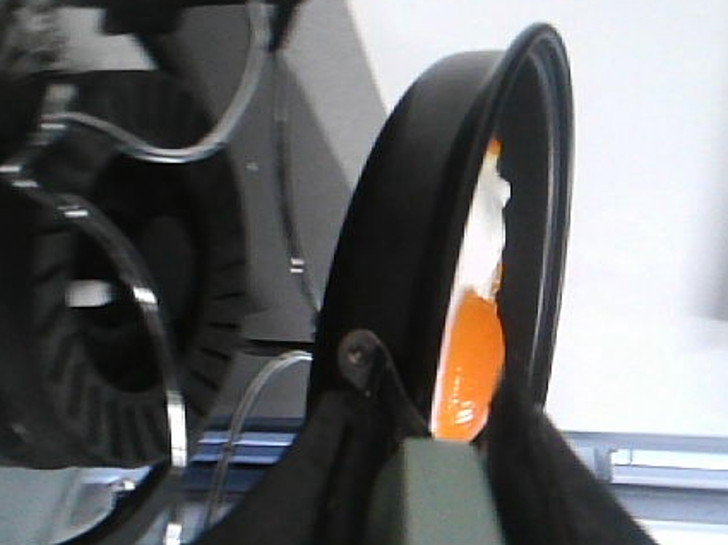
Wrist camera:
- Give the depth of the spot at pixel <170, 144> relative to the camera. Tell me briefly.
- The spot at pixel <170, 144> is at a depth of 25.2 cm.
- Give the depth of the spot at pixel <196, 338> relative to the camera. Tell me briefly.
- The spot at pixel <196, 338> is at a depth of 27.0 cm.
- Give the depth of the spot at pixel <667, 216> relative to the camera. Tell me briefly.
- The spot at pixel <667, 216> is at a depth of 66.5 cm.
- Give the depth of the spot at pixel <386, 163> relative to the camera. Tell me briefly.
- The spot at pixel <386, 163> is at a depth of 16.1 cm.
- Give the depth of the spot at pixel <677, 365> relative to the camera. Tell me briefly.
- The spot at pixel <677, 365> is at a depth of 94.2 cm.
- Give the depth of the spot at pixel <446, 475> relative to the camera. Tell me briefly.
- The spot at pixel <446, 475> is at a depth of 9.9 cm.
